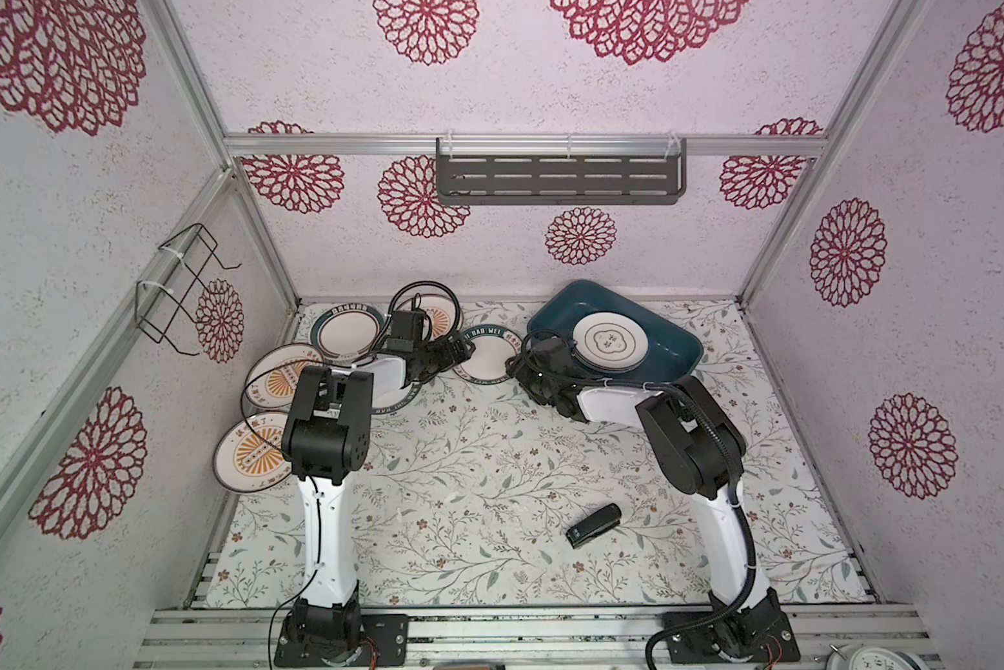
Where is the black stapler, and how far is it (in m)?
(612, 512), 0.849 m
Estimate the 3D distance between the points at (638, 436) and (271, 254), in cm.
93.3
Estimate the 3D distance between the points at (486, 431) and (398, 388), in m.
0.27
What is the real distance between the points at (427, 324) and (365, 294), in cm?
41.5
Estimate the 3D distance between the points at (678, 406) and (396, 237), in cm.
77.4
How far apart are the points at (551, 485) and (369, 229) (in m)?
0.70
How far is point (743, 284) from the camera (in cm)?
126.2
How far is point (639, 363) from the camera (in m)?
1.08
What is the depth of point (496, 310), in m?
1.23
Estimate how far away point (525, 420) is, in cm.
102.1
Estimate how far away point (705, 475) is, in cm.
58.5
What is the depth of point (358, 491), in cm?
91.8
